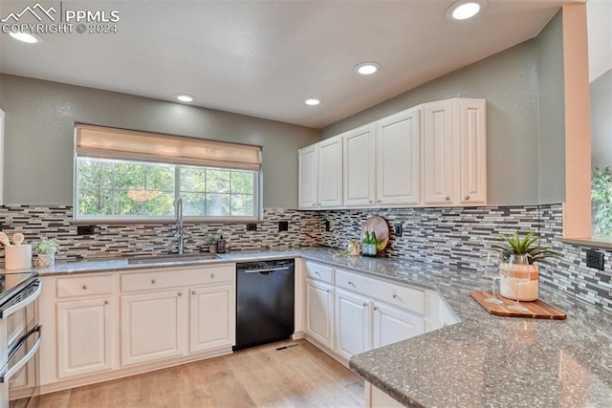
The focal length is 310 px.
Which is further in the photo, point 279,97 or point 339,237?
point 339,237

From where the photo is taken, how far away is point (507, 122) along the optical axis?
203 cm

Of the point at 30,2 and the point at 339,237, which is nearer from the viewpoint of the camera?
the point at 30,2

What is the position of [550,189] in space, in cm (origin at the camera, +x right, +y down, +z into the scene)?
(141, -8, 177)

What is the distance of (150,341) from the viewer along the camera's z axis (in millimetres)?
2438

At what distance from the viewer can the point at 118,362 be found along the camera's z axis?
232 cm

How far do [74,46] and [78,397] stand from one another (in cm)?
238

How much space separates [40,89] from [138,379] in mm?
2470

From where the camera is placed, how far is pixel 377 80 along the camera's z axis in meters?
2.51

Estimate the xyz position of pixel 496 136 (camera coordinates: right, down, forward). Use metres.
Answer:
(1.30, -0.46, 2.08)

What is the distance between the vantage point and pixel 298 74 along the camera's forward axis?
2.40 meters

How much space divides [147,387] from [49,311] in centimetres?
87

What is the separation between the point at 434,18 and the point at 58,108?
2941 mm

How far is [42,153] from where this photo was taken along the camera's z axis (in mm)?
2529

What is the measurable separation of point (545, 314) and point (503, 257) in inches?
13.4

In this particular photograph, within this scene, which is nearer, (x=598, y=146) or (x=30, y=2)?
(x=30, y=2)

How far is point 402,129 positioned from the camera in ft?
7.95

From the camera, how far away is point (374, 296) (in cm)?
226

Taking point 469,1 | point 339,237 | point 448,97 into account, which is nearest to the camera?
point 469,1

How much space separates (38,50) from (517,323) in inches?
124

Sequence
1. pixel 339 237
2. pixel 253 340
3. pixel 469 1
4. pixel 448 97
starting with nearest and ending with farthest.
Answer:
1. pixel 469 1
2. pixel 448 97
3. pixel 253 340
4. pixel 339 237

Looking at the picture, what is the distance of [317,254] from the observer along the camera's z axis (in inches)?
122

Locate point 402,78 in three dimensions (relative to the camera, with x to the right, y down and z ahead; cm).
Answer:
(78, -101, 247)
